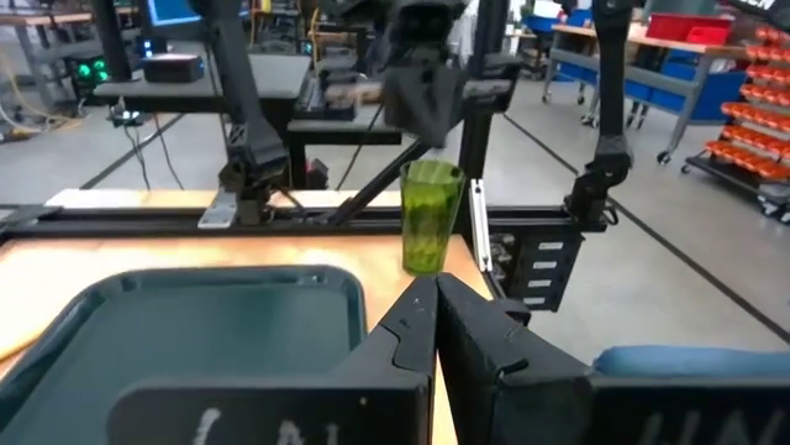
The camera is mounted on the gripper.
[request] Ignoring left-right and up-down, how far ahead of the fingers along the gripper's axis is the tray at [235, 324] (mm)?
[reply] 323 mm
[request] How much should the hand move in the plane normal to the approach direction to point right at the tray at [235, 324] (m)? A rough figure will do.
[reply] left 0.21 m, down 0.23 m
